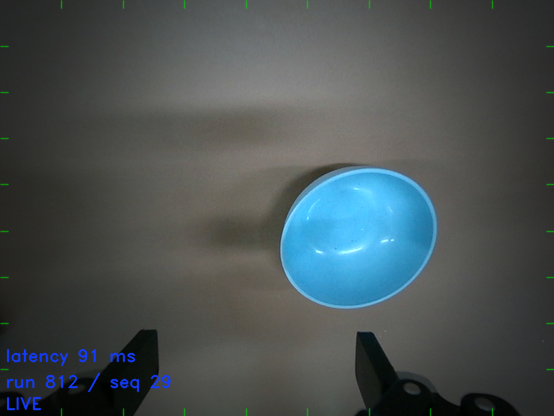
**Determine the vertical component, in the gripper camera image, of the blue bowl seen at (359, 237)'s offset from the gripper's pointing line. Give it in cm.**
The TCP, moving up or down in the tool frame to center on the blue bowl seen at (359, 237), needs to go 2.3cm up.

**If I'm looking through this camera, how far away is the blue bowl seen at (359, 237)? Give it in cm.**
The blue bowl seen at (359, 237) has a depth from the camera of 33.1cm.

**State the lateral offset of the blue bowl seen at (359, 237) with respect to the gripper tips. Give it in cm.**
The horizontal offset in the image from the tool tip to the blue bowl seen at (359, 237) is 8.9cm right.

